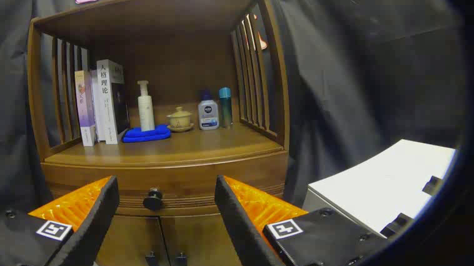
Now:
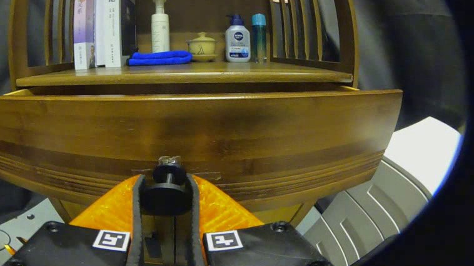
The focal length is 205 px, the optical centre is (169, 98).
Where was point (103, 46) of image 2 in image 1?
[102, 128]
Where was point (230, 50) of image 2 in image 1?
[202, 121]
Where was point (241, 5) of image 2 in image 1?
[211, 74]
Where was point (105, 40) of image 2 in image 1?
[103, 124]
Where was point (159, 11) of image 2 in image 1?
[143, 93]
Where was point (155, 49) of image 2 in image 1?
[142, 125]
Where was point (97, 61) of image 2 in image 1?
[99, 138]
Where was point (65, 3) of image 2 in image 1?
[68, 89]
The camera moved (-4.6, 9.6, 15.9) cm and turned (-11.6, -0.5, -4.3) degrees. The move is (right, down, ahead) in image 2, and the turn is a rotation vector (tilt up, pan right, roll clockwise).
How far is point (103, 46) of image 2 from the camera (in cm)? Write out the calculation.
Match in image 1: (102, 128)
Lens distortion: too large to triangulate
Depth ≈ 42.9 cm
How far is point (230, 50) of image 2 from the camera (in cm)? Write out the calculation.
Match in image 1: (202, 121)
Lens distortion: too large to triangulate
Depth ≈ 48.8 cm
